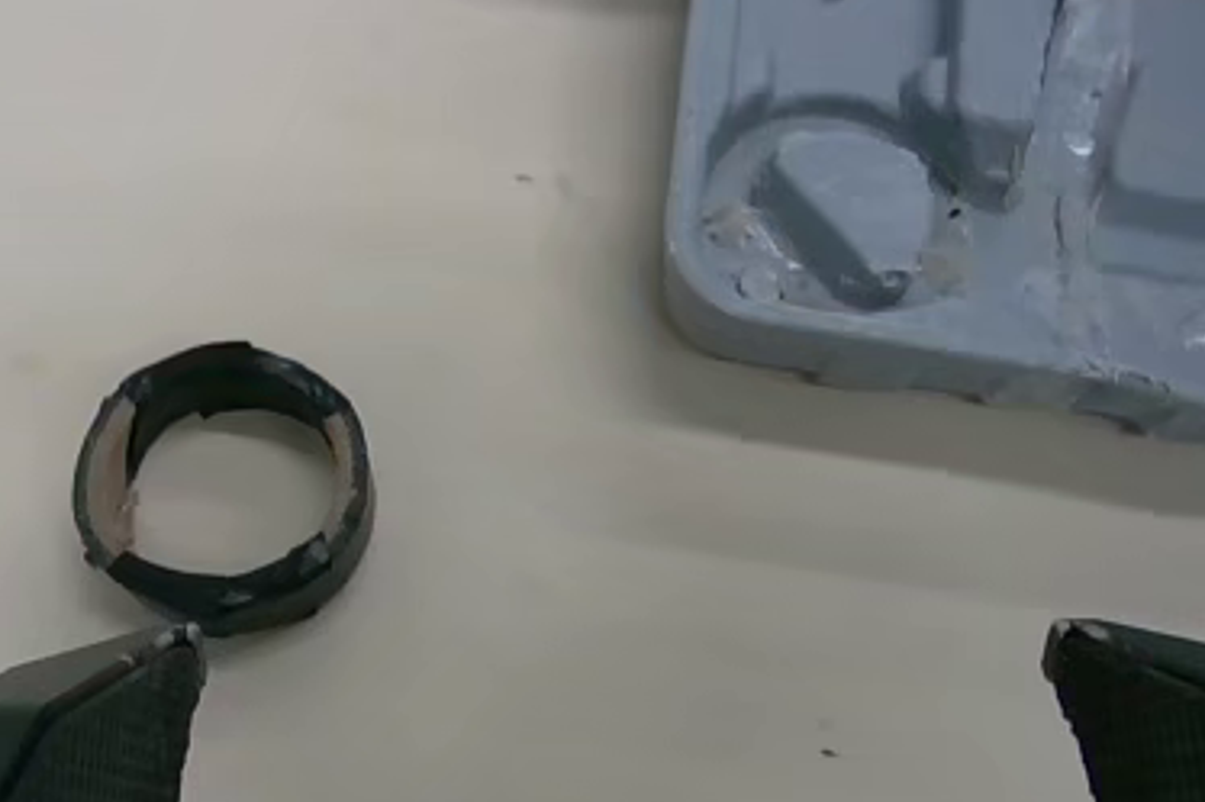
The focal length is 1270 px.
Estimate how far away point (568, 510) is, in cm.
19.3
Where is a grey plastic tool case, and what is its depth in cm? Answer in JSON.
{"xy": [1138, 104], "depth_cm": 21.0}
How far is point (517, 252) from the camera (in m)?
0.206
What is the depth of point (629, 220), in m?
0.208
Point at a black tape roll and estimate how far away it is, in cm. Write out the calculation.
Location: (223, 378)
Endpoints: (95, 420), (363, 554)
Apparent span = sqrt((363 - 95)**2 + (554 - 420)**2) = 300 px
True span ~ 4.4 cm
Distance = focal length * true span / apparent span = 1270 * 4.4 / 300 = 18.6 cm
